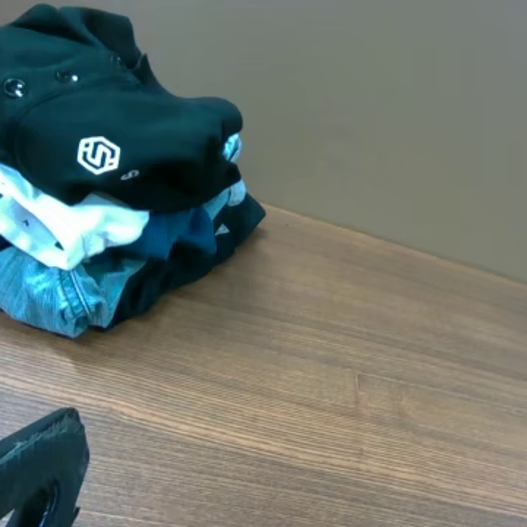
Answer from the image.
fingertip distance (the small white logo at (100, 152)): 23.6 centimetres
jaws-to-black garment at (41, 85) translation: Left by 16.3 centimetres, up by 4.5 centimetres, forward by 22.3 centimetres
